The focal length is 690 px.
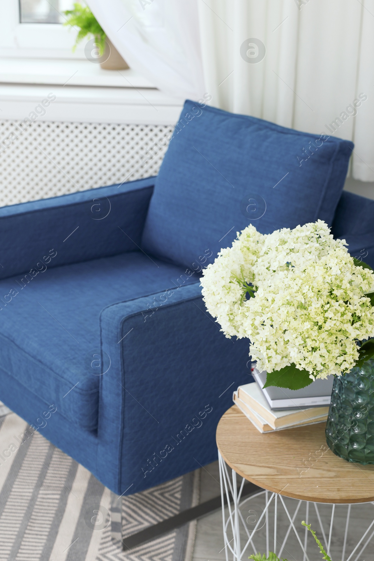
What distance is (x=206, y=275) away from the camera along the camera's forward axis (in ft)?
3.83

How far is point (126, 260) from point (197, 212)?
31cm

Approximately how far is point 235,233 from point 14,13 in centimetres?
152

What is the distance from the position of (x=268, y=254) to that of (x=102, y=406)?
640 mm

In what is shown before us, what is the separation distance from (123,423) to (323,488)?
525mm

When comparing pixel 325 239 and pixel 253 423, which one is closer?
pixel 325 239

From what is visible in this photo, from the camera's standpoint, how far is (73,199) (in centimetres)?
215

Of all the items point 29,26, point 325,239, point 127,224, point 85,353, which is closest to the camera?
point 325,239

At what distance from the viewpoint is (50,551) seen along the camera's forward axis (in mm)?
1673

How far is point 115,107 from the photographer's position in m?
2.47

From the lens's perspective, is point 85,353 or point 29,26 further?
point 29,26

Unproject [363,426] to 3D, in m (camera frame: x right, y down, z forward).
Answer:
(0.30, 0.25, 1.20)

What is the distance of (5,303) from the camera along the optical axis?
6.16 ft

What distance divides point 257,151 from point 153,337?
0.67 metres

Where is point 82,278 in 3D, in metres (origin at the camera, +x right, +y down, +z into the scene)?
(-0.31, -0.01, 2.04)

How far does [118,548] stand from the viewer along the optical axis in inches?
66.3

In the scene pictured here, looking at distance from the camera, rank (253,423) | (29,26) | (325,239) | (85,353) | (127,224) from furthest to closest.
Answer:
(29,26)
(127,224)
(85,353)
(253,423)
(325,239)

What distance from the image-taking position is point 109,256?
7.34 ft

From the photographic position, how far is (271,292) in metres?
1.08

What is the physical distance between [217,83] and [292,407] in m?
1.31

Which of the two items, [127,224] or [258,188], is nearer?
[258,188]

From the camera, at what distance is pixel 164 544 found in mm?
1701

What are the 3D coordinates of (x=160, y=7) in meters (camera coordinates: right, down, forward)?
(-0.09, -0.94, 2.38)
